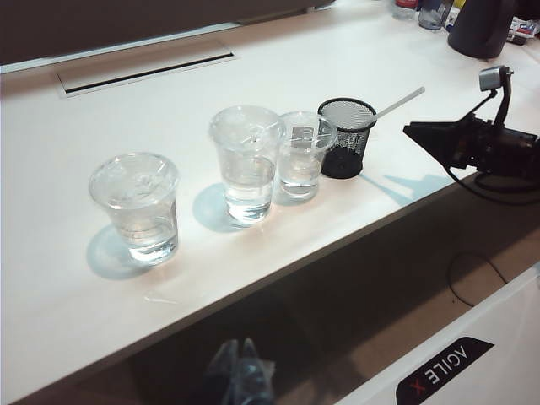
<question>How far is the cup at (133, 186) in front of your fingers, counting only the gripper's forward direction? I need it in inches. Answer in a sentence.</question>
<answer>In the pointing direction, the distance still to close between the jaws and the cup at (133, 186) is 12.6 inches.</answer>
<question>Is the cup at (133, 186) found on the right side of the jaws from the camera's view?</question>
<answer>No.</answer>
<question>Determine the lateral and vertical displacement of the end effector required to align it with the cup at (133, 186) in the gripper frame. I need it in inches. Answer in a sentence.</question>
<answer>Aligning the claw with the cup at (133, 186) in the gripper frame takes 6.1 inches to the left and 4.4 inches down.</answer>
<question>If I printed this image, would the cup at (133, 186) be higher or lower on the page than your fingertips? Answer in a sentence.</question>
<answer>In the image, the cup at (133, 186) appears higher than the fingertips.</answer>
